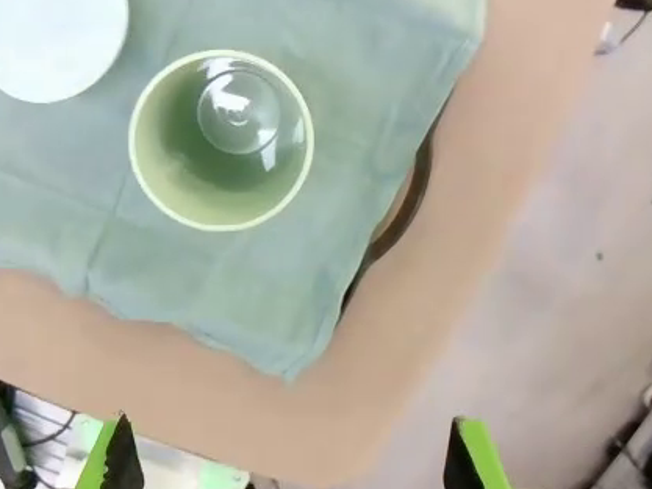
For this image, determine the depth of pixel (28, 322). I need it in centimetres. 45.7
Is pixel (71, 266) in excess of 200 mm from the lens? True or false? true
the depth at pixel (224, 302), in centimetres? 44.7
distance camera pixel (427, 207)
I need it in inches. 17.7
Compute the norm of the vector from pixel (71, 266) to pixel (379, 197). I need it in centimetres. 24.8
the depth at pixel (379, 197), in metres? 0.436
